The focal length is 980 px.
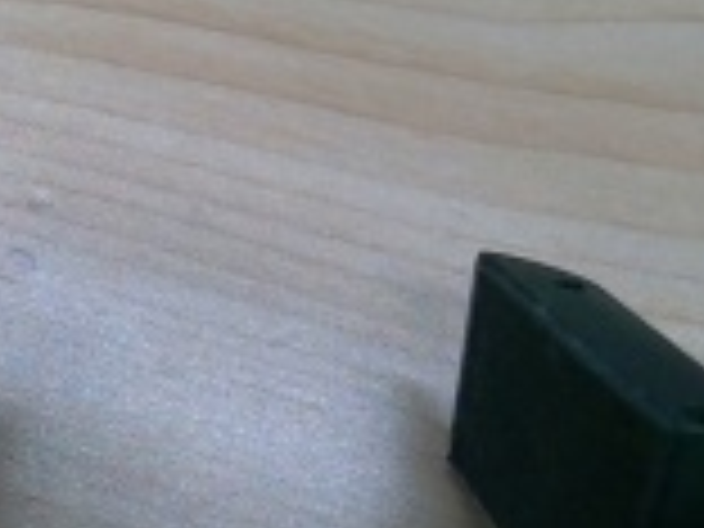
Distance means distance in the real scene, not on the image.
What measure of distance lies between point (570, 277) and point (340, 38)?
0.064 metres

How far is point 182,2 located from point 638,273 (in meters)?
0.073

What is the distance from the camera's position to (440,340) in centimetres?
12.5

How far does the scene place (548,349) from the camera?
86 mm

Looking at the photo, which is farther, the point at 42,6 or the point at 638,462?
the point at 42,6

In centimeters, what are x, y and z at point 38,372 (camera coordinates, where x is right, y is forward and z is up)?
(-3.7, 11.1, -1.3)

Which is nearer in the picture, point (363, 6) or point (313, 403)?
point (313, 403)

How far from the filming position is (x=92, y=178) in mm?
126

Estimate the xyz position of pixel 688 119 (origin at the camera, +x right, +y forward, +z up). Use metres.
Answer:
(0.046, 0.151, 0.020)

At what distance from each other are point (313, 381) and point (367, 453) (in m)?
0.011

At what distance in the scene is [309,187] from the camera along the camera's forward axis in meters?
0.132

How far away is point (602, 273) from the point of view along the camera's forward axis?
135 millimetres

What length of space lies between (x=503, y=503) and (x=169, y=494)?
3.7 centimetres

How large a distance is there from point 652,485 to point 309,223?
65mm

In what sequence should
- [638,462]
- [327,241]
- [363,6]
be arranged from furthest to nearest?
[363,6] > [327,241] > [638,462]

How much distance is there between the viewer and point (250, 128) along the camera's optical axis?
135 millimetres

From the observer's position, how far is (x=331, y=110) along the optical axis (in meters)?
0.140

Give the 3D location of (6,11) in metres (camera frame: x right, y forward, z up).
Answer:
(-0.050, 0.137, 0.037)

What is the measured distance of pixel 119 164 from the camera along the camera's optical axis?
0.421 ft

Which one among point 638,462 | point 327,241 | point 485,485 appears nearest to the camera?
point 638,462

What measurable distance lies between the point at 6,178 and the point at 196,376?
0.037m

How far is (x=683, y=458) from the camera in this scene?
0.073 meters

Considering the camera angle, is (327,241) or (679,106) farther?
(679,106)
